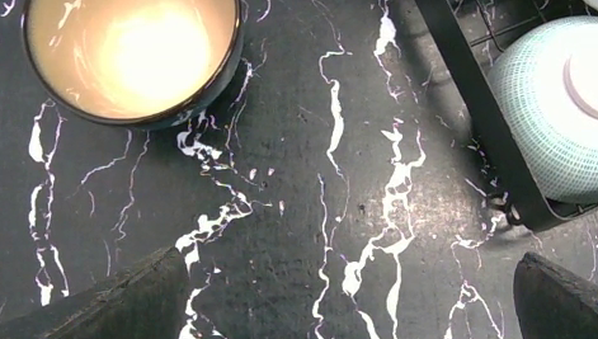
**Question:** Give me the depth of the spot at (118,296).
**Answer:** Roughly 11.1 centimeters.

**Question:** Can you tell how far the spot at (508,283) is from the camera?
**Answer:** Looks like 32.6 centimeters.

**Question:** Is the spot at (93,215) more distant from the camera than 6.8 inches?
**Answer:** yes

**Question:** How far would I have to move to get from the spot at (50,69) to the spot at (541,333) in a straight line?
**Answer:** About 29.0 centimeters, straight-line.

